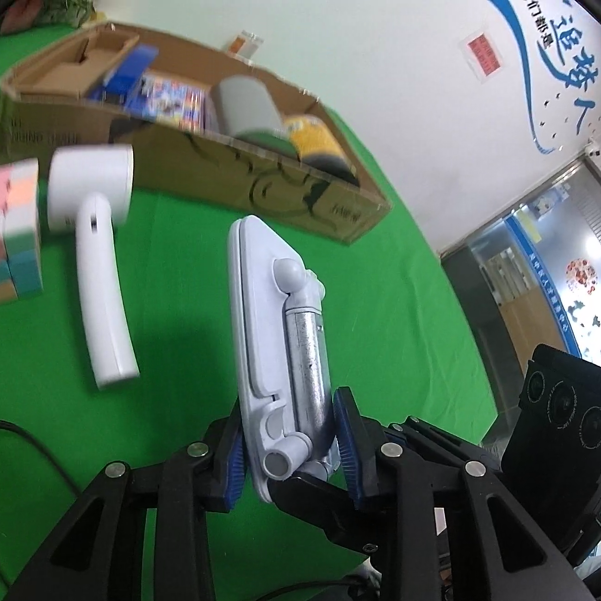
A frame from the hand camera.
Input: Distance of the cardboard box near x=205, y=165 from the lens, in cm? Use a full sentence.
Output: The camera sees the cardboard box near x=205, y=165 at a depth of 19.6 centimeters.
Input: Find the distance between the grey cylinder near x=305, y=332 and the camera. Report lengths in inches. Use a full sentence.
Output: The z-distance from the camera to the grey cylinder near x=305, y=332 is 4.2 inches.
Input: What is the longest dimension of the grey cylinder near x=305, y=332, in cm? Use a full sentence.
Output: The object referred to as the grey cylinder near x=305, y=332 is roughly 5.8 centimeters long.
